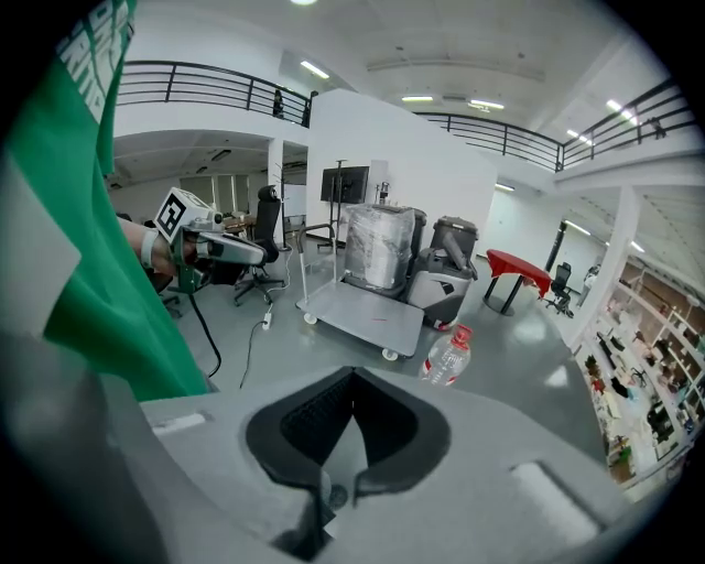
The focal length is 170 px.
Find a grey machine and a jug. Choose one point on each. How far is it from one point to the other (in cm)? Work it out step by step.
Grey machine: pixel (445, 271), depth ≈ 132.4 cm
Jug: pixel (445, 357), depth ≈ 85.8 cm
Gap in the image plane ≈ 59.0 cm
Depth gap = 132.4 − 85.8 = 46.6 cm
Total distance = √(gap in the image plane² + depth gap²) = √(59.0² + 46.6²) = 75.2 cm
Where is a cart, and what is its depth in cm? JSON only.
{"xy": [364, 306], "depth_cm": 152.4}
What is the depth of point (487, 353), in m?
1.290
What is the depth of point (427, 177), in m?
2.313
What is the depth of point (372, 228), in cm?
157.5
